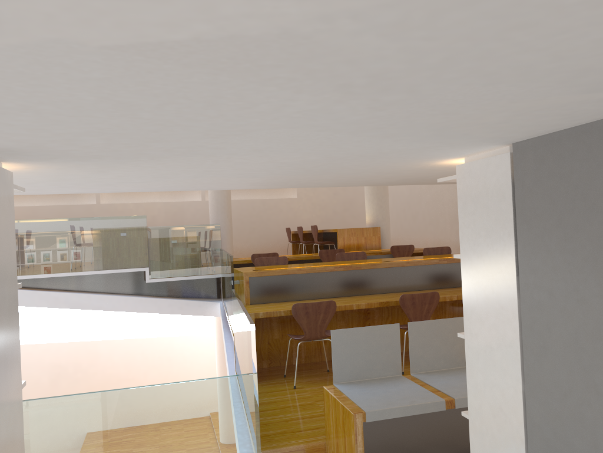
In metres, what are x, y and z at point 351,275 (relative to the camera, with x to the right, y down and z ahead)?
(0.51, 0.49, 5.28)

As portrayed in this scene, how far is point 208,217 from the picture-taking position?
11650 millimetres

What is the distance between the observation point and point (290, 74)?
89cm

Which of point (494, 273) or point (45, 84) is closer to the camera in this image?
point (45, 84)

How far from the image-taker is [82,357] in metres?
10.9

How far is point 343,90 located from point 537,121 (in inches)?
27.6

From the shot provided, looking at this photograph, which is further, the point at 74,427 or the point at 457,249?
the point at 457,249

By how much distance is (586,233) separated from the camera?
150 centimetres

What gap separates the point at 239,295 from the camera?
5.33 m

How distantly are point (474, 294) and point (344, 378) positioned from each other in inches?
54.9

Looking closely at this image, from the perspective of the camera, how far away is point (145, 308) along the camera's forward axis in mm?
7647

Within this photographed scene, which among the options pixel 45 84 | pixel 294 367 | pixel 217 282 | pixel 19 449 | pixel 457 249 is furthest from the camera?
pixel 457 249

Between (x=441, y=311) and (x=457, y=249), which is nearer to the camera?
(x=441, y=311)

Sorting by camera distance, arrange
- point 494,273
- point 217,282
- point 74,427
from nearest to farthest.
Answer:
point 494,273 < point 74,427 < point 217,282

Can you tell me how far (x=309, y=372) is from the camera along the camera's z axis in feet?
15.6

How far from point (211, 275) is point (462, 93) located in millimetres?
7208

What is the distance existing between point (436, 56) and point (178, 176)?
5.38 ft

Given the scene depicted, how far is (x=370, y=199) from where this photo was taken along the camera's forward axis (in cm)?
931

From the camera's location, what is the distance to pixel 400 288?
5.42 meters

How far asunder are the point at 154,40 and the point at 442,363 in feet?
10.2

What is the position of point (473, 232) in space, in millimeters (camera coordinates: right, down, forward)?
(675, 24, 2045)

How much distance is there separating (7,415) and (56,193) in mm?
1524

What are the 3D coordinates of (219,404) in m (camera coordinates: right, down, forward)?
(-0.45, 0.99, 2.91)
